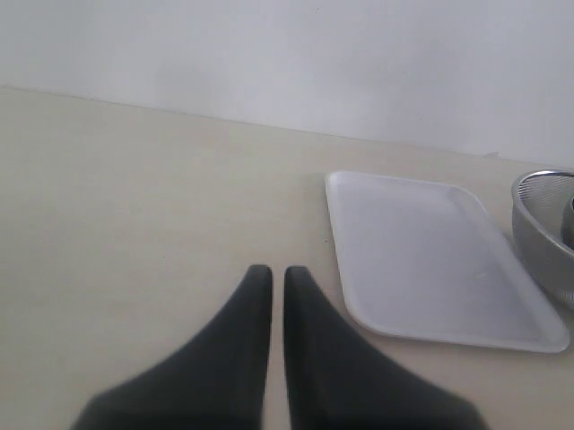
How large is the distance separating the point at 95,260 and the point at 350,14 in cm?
44.4

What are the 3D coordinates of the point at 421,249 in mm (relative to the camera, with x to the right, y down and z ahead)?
(140, 56, 455)

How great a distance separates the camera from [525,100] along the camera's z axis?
0.66m

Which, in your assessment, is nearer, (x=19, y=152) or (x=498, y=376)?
(x=498, y=376)

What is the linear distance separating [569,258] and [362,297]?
6.73 inches

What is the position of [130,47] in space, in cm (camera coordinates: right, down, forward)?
(-21.3, -20.4, 61.3)

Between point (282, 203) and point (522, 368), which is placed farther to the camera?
point (282, 203)

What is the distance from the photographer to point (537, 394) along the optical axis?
322 millimetres

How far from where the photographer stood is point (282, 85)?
64.9cm

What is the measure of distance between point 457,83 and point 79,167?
0.52 m

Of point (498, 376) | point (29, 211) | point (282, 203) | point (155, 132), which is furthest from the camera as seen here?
point (155, 132)

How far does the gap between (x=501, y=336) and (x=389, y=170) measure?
0.949 feet

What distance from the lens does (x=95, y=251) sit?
386 millimetres

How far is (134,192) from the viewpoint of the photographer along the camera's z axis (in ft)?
1.54

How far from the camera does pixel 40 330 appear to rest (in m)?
0.31

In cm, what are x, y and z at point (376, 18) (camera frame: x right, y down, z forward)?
(12.2, -23.8, 59.7)

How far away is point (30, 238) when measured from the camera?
1.271 feet

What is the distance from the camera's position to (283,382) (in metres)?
0.30

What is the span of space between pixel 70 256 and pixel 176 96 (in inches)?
13.47

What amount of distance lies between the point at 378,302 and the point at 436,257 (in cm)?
10.2

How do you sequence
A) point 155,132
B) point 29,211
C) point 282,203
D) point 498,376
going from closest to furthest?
1. point 498,376
2. point 29,211
3. point 282,203
4. point 155,132

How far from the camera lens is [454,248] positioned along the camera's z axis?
464 millimetres
